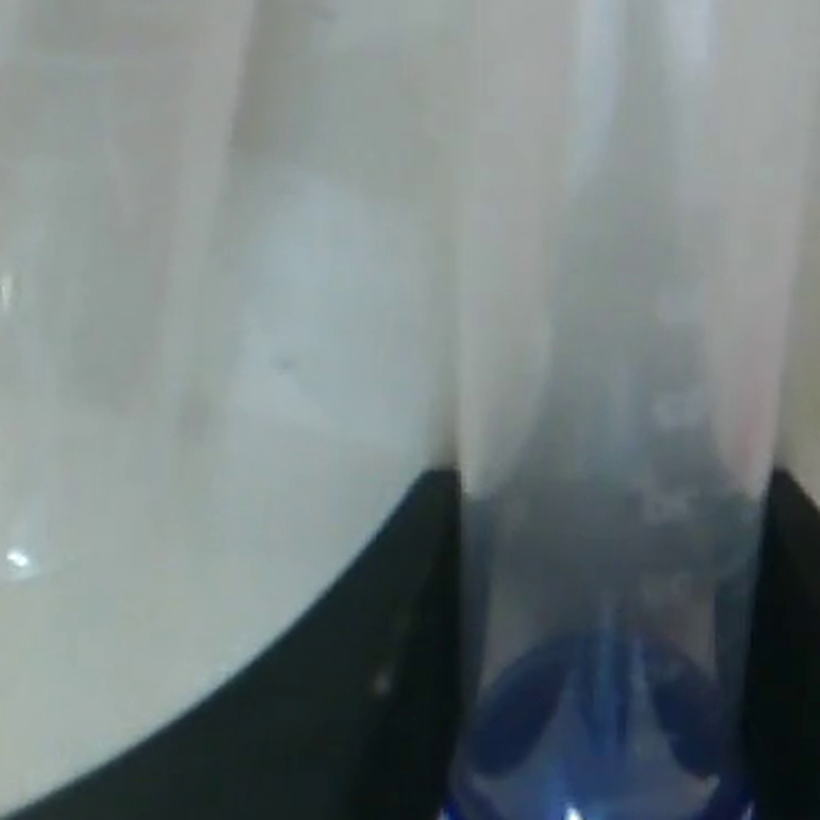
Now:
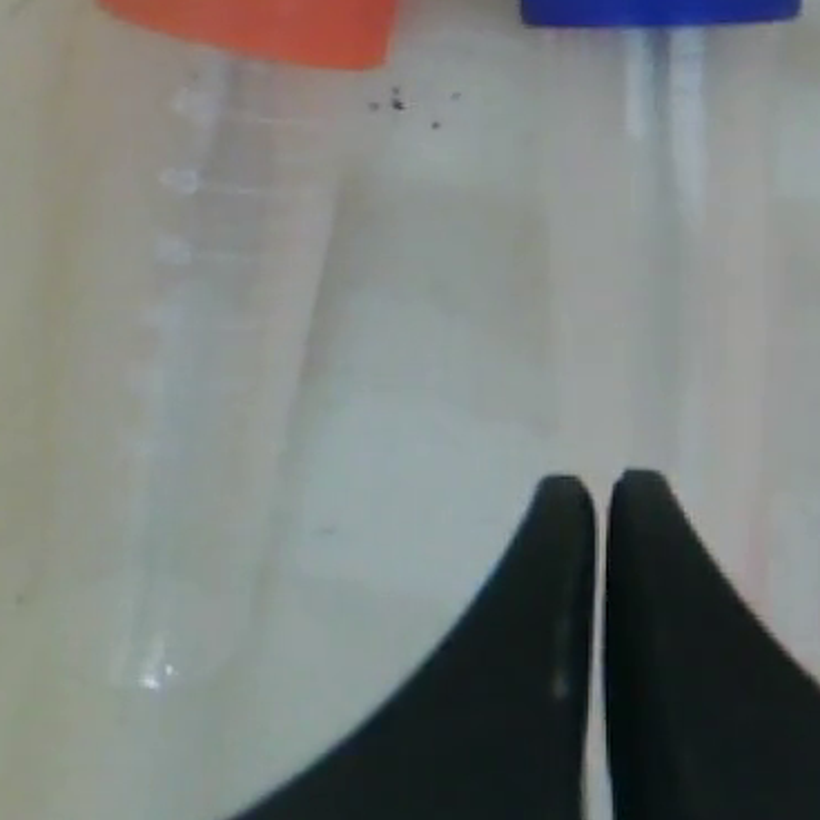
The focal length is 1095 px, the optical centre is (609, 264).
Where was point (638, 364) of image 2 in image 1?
[738, 160]
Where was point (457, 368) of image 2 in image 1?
[463, 149]
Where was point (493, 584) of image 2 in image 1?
on the gripper
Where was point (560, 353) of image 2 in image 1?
[620, 135]
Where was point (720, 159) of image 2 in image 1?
out of view
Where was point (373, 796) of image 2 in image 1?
on the gripper
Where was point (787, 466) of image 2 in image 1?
out of view
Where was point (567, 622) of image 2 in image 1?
on the gripper
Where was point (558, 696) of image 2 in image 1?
on the gripper
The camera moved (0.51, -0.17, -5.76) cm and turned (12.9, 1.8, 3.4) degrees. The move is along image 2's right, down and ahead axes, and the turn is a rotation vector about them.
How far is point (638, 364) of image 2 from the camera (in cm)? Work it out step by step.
Same point in image 1: (738, 160)
Lens distortion: small
Without the rotation = (738, 160) rotated by (-12.9, -1.8, -3.4) degrees = (704, 401)
Disparity in x = 704 − 638 = 66 px
Pixels from centre = 704 − 609 = 95 px
Depth = (focal length × move right − pixels from centre × move ahead) / disparity = (1095 × 0.51 − 95 × (-5.76)) / 66 = (558.45 − (-547.2)) / 66 = 1105.65 / 66 = 16.8 cm
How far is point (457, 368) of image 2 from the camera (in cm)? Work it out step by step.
Same point in image 1: (463, 149)
Lens distortion: small
Without the rotation = (463, 149) rotated by (-12.9, -1.8, -3.4) degrees = (428, 407)
Disparity in y = 407 − 368 = 39 px
Pixels from centre = 407 − 264 = 143 px
Depth = (focal length × move down − pixels from centre × move ahead) / disparity = (1095 × (-0.17) − 143 × (-5.76)) / 39 = (-186.15 − (-823.68)) / 39 = 637.53 / 39 = 16.3 cm
